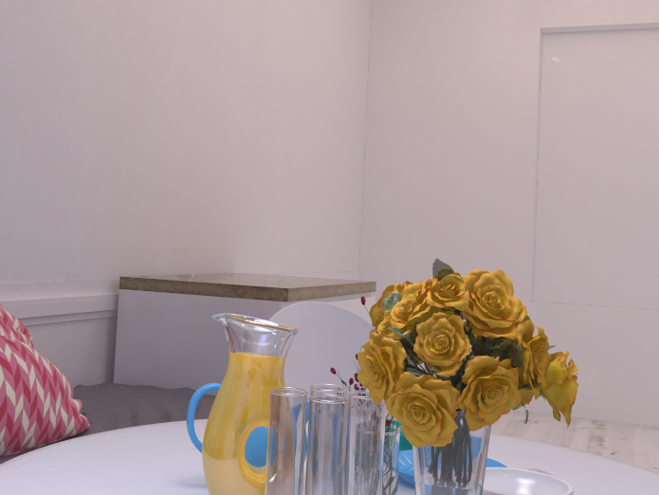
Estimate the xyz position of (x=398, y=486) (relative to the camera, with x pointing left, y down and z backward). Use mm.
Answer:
(-104, 361, -1299)

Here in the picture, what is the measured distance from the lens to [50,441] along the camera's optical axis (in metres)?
1.97

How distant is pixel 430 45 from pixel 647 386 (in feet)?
8.45

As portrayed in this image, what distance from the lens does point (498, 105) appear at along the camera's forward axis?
18.2ft

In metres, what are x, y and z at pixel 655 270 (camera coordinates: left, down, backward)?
(-2.04, 0.14, -5.35)

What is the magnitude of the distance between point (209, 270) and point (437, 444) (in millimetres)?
2958

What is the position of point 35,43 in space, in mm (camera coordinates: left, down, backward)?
(917, -637, -2560)

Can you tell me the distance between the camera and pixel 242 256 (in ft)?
13.3

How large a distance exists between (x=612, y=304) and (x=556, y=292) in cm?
35

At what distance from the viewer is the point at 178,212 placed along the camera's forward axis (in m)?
3.46

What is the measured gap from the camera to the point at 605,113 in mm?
5457

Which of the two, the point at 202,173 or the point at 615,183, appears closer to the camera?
the point at 202,173

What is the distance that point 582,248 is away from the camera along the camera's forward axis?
5.49 m

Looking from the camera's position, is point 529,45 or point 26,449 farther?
point 529,45

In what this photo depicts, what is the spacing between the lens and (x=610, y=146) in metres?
5.45

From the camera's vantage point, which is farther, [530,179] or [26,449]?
[530,179]

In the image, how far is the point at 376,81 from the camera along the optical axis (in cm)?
583

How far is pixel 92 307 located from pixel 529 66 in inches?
143

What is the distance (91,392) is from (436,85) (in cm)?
367

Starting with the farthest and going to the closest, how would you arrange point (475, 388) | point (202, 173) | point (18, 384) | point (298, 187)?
point (298, 187) → point (202, 173) → point (18, 384) → point (475, 388)

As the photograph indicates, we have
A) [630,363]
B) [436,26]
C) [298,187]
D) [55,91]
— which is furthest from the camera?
[436,26]

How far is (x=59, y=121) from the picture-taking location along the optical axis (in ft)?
8.84

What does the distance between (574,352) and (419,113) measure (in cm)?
185
